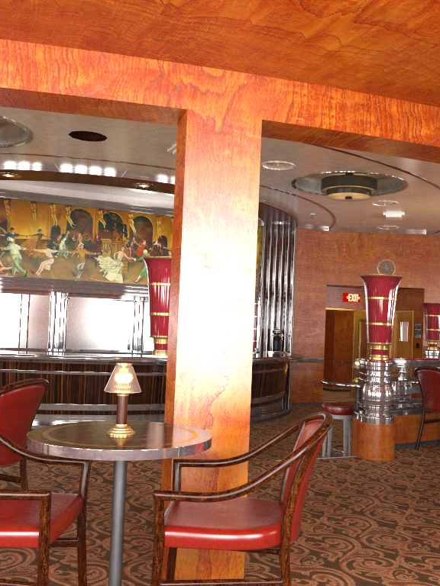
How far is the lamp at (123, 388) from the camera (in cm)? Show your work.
Endpoints: (122, 362), (122, 437)
Real size ≈ 26.8 cm
Size in pixels = 437 − 362 = 75 px
Focal length ≈ 680 px
Depth = focal length × real size / size in pixels = 680 × 26.8 / 75 = 243.0 cm
